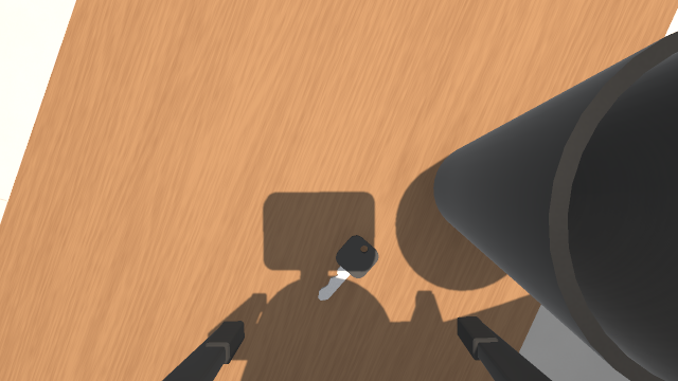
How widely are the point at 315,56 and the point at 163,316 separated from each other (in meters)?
0.162

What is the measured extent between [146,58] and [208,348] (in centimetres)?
15.0

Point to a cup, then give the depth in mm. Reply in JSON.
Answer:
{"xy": [603, 213], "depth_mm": 113}

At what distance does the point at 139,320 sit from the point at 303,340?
0.299 ft

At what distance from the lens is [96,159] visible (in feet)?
0.566

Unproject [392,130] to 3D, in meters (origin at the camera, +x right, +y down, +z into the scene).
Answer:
(0.028, -0.031, 0.165)

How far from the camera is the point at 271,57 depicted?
6.53 inches

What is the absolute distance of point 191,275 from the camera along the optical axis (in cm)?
17.3

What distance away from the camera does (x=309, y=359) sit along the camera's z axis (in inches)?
6.81

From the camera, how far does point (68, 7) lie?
170mm

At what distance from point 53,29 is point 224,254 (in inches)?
5.93

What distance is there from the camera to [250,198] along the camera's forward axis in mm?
170

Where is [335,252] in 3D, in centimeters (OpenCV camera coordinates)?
(-0.2, 3.3, 16.9)

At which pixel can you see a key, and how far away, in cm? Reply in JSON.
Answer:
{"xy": [351, 264], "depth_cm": 16.6}

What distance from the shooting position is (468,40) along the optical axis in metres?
0.161

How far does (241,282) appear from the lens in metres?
0.172
